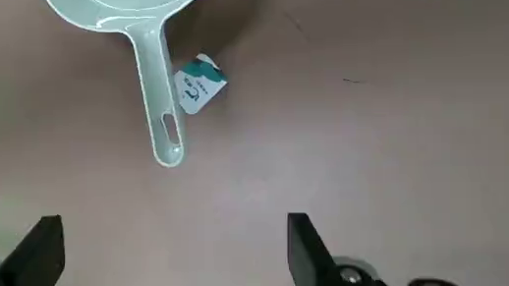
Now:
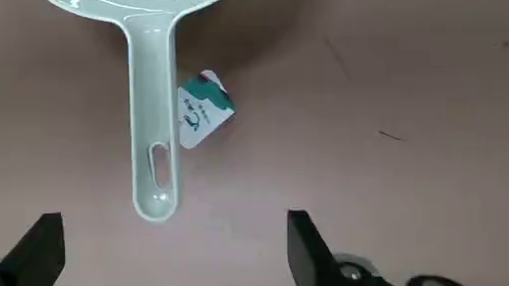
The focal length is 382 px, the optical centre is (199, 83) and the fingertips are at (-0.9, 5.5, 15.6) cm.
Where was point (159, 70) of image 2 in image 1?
[157, 61]
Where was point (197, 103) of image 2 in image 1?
[194, 80]
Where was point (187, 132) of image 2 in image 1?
[189, 102]
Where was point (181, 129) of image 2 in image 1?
[183, 100]
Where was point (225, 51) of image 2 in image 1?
[212, 36]
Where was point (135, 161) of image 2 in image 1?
[151, 127]
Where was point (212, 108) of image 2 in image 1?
[208, 82]
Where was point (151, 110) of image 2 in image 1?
[157, 90]
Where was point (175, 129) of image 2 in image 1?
[175, 100]
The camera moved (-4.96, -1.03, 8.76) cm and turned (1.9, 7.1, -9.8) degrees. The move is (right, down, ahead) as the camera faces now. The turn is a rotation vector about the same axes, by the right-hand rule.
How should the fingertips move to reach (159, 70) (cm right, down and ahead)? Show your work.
In image 1: (157, 61)
Lens distortion: small
Corrected for the turn = (157, 61) rotated by (-1.9, -7.1, 9.8) degrees = (112, 62)
Parallax in x = 112 - 159 = -47 px
Pixels from centre = 112 - 199 = -87 px
Depth = (focal length * move right - pixels from centre * move ahead) / parallax = (382 * (-4.96) - (-87) * 8.76) / (-47) = (-1894.72 - (-762.12)) / (-47) = -1132.6 / (-47) = 24.1 cm
Right of the camera = (x - centre x) * depth / focal length = (159 - 199) * 24.1 / 382 = -2.5 cm
Down from the camera = (y - centre y) * depth / focal length = (70 - 83) * 24.1 / 382 = -0.8 cm
From the fingertips = (right, down, depth) - fingertips = (-2.5, -0.8, 24.1) - (-0.9, 5.5, 15.6) = (-1.6, -6.3, 8.5) cm
Between the fingers? no
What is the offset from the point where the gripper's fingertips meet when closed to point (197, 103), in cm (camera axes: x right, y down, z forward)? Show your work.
In image 1: (194, 80)
Lens distortion: small
Corrected for the turn = (194, 80) rotated by (-1.9, -7.1, 9.8) degrees = (146, 88)
Parallax in x = 146 - 197 = -51 px
Pixels from centre = 146 - 199 = -53 px
Depth = (focal length * move right - pixels from centre * move ahead) / parallax = (382 * (-4.96) - (-53) * 8.76) / (-51) = (-1894.72 - (-464.28)) / (-51) = -1430.44 / (-51) = 28.0 cm
Right of the camera = (x - centre x) * depth / focal length = (197 - 199) * 28.0 / 382 = -0.1 cm
Down from the camera = (y - centre y) * depth / focal length = (103 - 83) * 28.0 / 382 = 1.5 cm
From the fingertips = (right, down, depth) - fingertips = (-0.1, 1.5, 28.0) - (-0.9, 5.5, 15.6) = (0.8, -4.0, 12.4) cm
Between the fingers? no
